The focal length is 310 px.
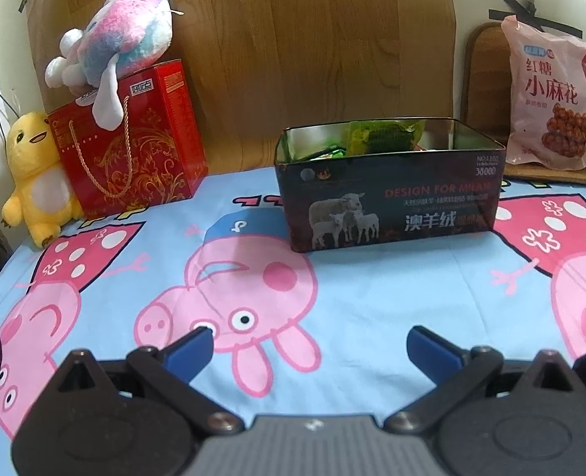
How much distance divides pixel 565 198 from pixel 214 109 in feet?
1.779

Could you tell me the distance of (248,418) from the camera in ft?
0.532

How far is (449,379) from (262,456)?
0.187ft

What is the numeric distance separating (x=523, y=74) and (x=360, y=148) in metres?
0.292

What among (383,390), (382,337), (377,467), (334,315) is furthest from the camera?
(334,315)

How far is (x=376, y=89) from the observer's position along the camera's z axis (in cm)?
43.1

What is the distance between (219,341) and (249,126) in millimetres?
373

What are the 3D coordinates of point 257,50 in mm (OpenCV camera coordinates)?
(-58, -284, 404)

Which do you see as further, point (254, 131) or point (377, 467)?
point (254, 131)

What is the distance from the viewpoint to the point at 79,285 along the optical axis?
0.296m

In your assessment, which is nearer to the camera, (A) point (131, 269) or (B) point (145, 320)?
(B) point (145, 320)

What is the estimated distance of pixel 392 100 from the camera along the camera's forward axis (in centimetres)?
44.0

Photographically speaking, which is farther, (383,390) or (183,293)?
(183,293)

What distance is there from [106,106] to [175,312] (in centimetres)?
27.3

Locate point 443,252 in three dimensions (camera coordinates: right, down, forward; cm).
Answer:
(13.2, 1.2, 24.9)

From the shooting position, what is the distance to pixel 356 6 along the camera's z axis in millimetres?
345

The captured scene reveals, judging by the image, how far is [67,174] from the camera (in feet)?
1.322

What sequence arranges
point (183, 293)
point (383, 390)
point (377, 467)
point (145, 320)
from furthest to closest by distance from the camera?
point (183, 293) > point (145, 320) > point (383, 390) > point (377, 467)

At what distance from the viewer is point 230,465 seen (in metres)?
0.042

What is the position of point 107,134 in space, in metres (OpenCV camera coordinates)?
(-0.266, -0.150, 0.365)

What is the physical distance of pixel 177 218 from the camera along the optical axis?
15.02 inches

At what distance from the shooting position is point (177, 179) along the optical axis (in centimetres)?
41.8

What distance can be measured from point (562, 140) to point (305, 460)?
0.532 m
